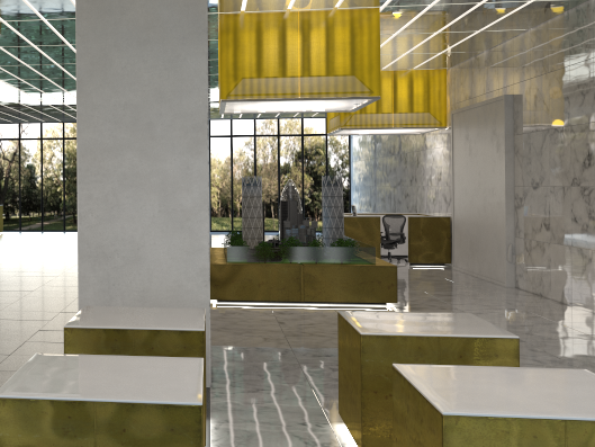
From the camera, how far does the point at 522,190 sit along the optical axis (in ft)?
80.1

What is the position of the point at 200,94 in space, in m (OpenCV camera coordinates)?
(-1.14, -1.57, 11.76)

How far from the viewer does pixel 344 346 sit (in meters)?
9.95

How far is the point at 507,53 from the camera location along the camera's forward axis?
25.3 m

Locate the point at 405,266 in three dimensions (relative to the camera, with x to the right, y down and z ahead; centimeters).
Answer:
(303, 126, 3092)

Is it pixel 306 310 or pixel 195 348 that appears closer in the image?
pixel 195 348

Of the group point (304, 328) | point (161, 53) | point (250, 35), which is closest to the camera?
point (161, 53)

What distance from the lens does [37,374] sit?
6.41 meters

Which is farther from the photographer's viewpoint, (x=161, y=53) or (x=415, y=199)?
(x=415, y=199)

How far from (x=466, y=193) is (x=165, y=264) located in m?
17.9

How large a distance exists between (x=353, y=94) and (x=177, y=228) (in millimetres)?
8814

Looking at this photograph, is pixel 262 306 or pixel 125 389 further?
pixel 262 306

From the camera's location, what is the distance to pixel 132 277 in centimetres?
1177

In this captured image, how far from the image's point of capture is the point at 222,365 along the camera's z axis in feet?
43.9

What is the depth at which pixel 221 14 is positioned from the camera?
19545 millimetres

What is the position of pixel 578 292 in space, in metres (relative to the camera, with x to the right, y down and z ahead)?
(5.23, 1.31, 21.14)

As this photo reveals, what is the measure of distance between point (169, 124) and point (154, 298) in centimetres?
214

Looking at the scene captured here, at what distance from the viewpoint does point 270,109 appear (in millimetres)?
22283

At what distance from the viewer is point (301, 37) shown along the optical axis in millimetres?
19706

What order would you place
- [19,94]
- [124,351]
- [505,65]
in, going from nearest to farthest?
[124,351], [505,65], [19,94]

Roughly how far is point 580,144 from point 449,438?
15.8m

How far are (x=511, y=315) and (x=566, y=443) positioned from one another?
1395cm

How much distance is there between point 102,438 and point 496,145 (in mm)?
20966
